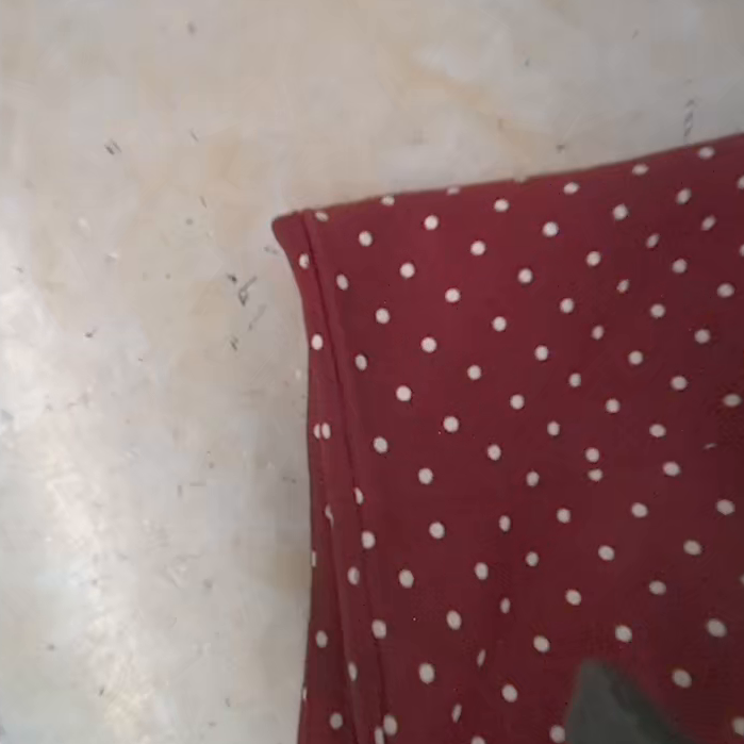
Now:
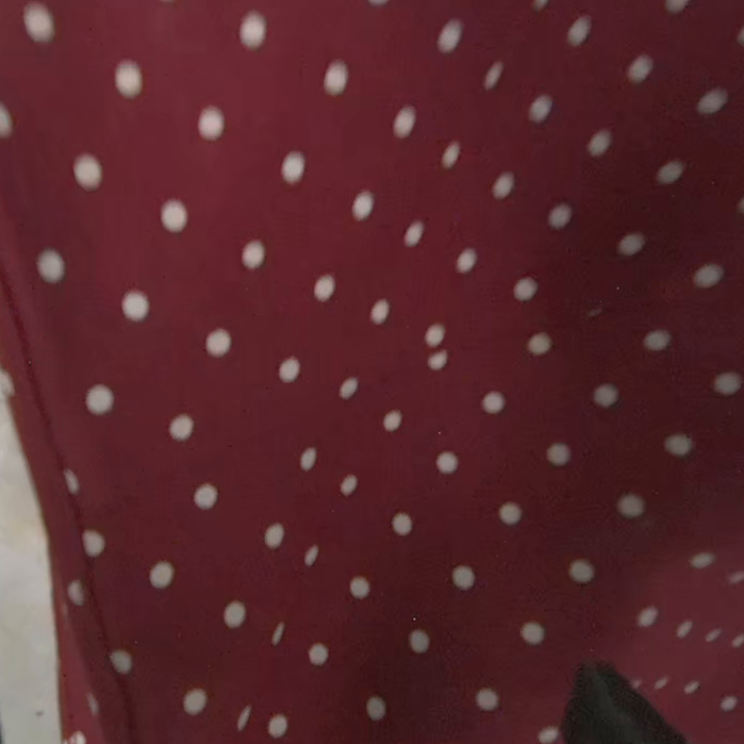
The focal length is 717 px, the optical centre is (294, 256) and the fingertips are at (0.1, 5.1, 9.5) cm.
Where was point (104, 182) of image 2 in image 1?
[391, 322]
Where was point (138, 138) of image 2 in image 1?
[411, 300]
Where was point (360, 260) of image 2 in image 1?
[539, 389]
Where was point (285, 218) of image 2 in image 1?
[492, 353]
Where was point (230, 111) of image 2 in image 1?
[463, 290]
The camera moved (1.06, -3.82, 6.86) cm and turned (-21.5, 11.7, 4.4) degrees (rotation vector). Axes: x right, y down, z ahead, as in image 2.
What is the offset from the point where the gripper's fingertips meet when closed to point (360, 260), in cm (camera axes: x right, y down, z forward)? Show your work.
In image 1: (539, 389)
Lens distortion: small, but non-square pixels can throw off triangulation
Depth by eye: about 11.4 cm
Right of the camera = (x - centre x) * depth / focal length = (360 - 294) * 11.4 / 717 = 1.0 cm
Down from the camera = (y - centre y) * depth / focal length = (260 - 256) * 11.4 / 717 = 0.1 cm
From the fingertips = (right, down, depth) - fingertips = (1.0, 0.1, 11.4) - (0.1, 5.1, 9.5) = (0.9, -5.0, 1.9) cm
Between the fingers? no
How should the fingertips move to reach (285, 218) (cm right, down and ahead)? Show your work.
In image 1: (492, 353)
Lens distortion: small, but non-square pixels can throw off triangulation
Depth by eye: about 11.0 cm
Right of the camera = (x - centre x) * depth / focal length = (285 - 294) * 11.0 / 717 = -0.1 cm
Down from the camera = (y - centre y) * depth / focal length = (218 - 256) * 11.0 / 717 = -0.6 cm
From the fingertips = (right, down, depth) - fingertips = (-0.1, -0.6, 11.0) - (0.1, 5.1, 9.5) = (-0.2, -5.7, 1.5) cm
Between the fingers? no
